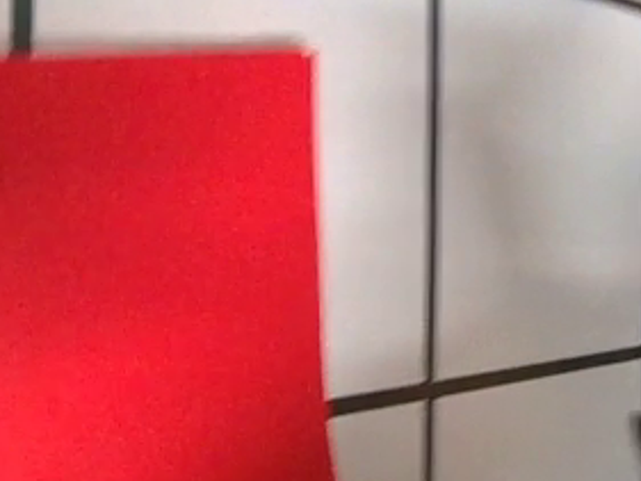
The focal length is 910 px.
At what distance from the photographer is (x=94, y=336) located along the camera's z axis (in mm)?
146

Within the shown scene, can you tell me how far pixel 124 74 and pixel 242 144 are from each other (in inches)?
1.10

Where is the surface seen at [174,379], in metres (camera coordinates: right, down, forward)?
(-0.026, 0.024, 0.158)

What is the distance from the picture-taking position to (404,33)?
19.7 cm

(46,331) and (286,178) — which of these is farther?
(286,178)

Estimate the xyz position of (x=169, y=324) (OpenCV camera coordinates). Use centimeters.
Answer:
(-2.6, 1.5, 15.6)

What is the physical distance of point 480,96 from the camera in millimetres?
216

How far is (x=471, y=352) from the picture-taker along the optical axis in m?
0.217

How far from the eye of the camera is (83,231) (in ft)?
0.471

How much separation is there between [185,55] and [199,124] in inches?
0.48

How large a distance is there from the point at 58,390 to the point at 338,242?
0.067 metres

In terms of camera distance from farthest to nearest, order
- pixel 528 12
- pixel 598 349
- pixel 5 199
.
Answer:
pixel 598 349, pixel 528 12, pixel 5 199

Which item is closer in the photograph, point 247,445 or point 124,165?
point 124,165

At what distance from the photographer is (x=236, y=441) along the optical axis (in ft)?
0.550

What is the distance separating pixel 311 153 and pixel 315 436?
5.6 centimetres

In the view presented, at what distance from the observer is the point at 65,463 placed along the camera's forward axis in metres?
0.143

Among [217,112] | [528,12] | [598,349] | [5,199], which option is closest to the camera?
[5,199]

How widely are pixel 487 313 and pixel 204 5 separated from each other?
0.105 metres

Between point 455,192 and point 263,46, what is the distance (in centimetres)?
6.4

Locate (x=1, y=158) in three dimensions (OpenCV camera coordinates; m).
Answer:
(-0.049, -0.013, 0.133)

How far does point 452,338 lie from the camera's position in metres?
0.212

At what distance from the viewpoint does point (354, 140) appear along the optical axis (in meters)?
0.188

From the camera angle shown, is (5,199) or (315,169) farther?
(315,169)
